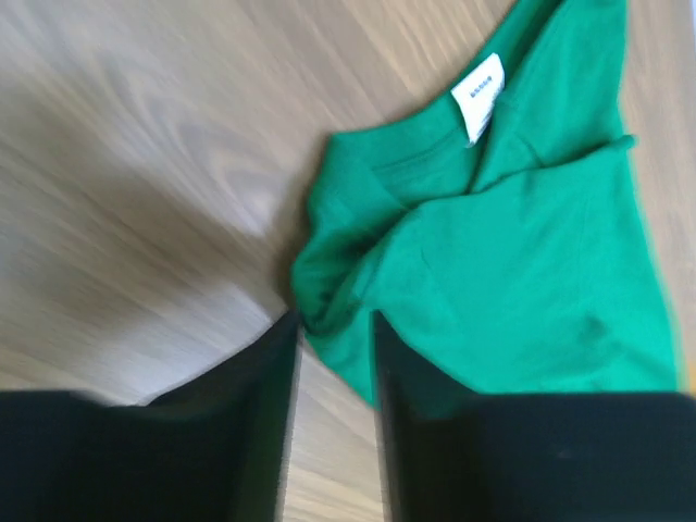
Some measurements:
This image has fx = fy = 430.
(1) In this picture, how far from the camera is the green t-shirt located at <498, 250>, in cm?
Solution: Maybe 23.4 centimetres.
(2) How far off are the gripper fingertips from the white neck label located at <476, 91>, in cm?
Solution: 12.4 centimetres away.
(3) Is the green t-shirt located at <498, 250> found on the right side of the jaws from the camera's view?
Solution: yes
